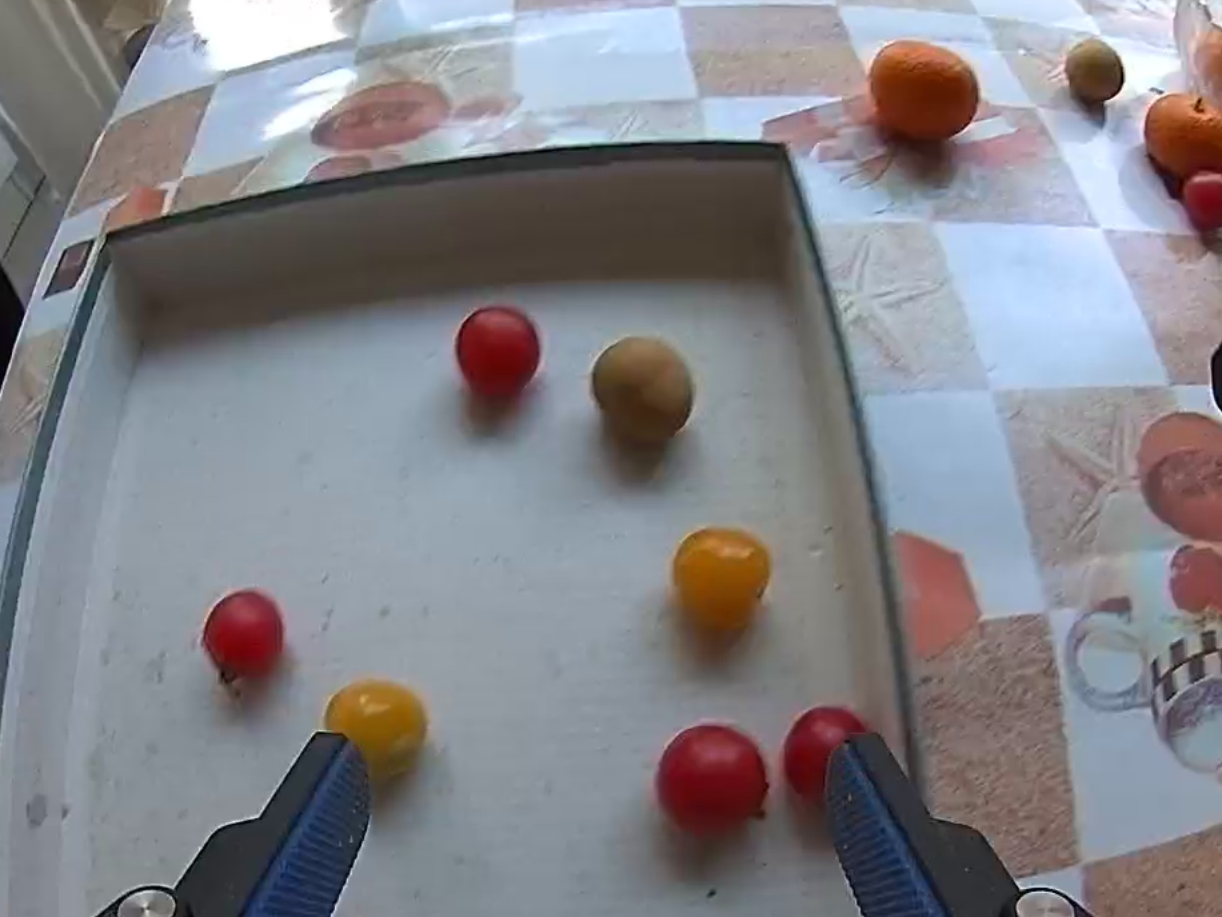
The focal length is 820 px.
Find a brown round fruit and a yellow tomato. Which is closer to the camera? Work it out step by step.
Brown round fruit: at (639, 391), depth ≈ 18.8 cm
Yellow tomato: at (378, 726), depth ≈ 16.3 cm
Compare the depths: 16.3 < 18.8
Answer: yellow tomato
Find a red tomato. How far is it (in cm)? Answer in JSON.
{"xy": [242, 632], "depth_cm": 17.6}
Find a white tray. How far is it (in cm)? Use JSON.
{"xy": [440, 219], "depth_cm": 22.3}
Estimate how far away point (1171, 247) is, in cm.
22.4
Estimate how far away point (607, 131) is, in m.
0.255
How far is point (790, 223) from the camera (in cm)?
20.5
